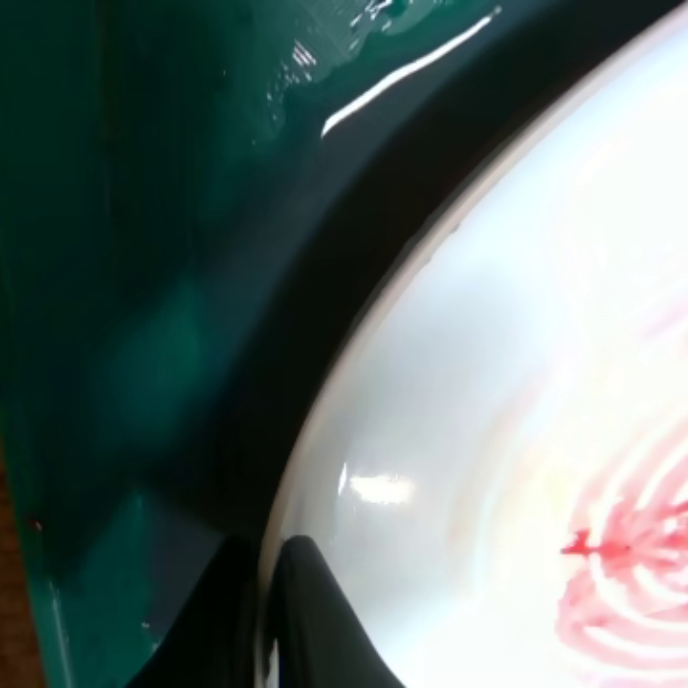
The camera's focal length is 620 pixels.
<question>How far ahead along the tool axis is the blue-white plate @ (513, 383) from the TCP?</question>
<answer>1.2 centimetres.</answer>
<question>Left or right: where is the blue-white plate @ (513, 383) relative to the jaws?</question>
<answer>Right.</answer>
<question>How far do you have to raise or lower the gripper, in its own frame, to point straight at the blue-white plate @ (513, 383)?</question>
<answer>Up: 2.6 centimetres.</answer>
